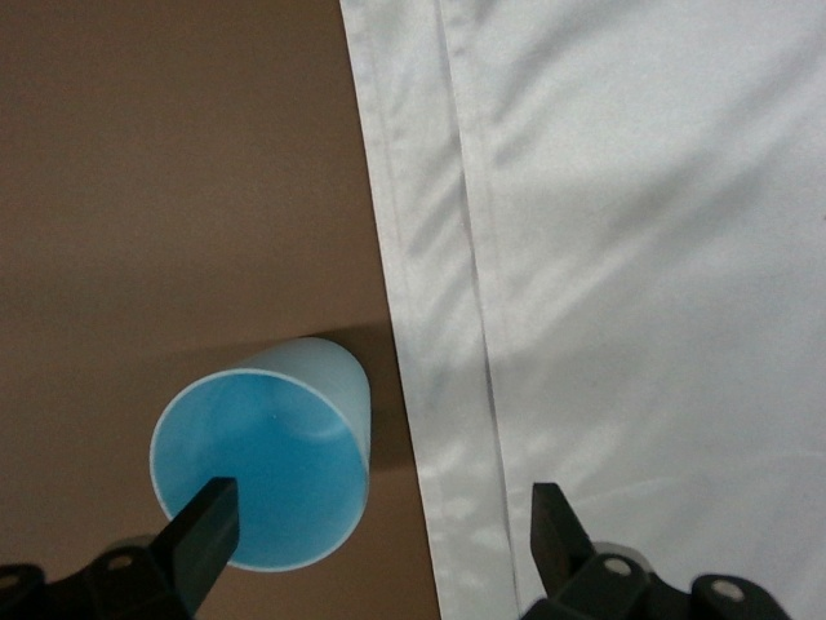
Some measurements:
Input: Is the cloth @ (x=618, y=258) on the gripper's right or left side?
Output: right
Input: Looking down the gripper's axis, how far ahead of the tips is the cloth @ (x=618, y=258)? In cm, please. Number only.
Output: 7.5
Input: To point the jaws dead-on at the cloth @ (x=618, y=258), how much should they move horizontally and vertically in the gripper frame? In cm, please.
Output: right: 10.4; up: 8.2
